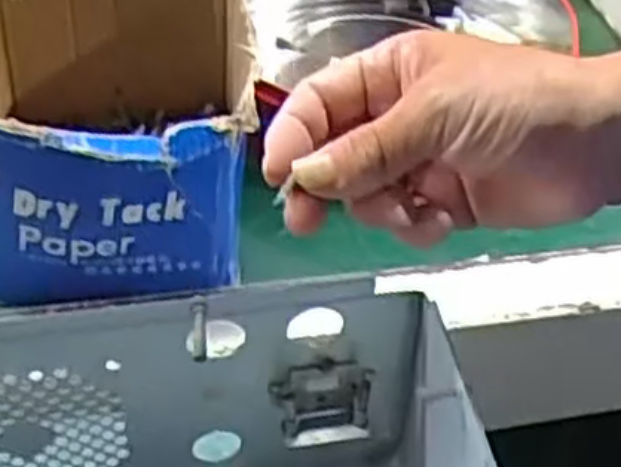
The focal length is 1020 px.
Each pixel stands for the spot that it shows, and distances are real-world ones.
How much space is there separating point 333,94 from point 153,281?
219 mm

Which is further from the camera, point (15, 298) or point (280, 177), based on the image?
point (15, 298)

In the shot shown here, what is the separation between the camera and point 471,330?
53.9cm

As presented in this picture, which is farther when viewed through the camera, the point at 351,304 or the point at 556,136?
the point at 351,304

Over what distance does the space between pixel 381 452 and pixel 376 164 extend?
0.179 m

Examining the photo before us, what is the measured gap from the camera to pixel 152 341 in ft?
1.272

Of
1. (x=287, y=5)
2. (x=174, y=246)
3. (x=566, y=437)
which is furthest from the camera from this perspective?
(x=287, y=5)

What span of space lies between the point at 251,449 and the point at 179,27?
0.853 feet

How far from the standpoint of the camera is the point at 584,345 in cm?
56.6

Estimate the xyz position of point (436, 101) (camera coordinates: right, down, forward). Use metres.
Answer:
(0.039, -0.041, 0.319)

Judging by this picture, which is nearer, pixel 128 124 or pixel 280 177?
pixel 280 177

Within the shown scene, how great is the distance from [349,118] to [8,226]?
0.223m

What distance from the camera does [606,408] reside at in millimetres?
613

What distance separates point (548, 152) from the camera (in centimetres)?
31.9

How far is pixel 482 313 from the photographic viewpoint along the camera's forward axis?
54.1 cm

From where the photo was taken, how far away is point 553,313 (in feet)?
1.790

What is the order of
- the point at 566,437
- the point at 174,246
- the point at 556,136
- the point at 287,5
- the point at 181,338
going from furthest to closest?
the point at 287,5, the point at 566,437, the point at 174,246, the point at 181,338, the point at 556,136

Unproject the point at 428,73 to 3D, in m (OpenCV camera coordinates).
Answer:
(0.039, -0.052, 0.332)

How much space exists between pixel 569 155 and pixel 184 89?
1.122ft

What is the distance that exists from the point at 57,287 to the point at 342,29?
341 millimetres

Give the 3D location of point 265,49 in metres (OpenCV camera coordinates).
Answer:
(-0.033, -0.133, 0.747)

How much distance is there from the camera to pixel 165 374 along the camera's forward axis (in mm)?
404

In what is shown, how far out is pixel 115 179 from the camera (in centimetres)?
48.0
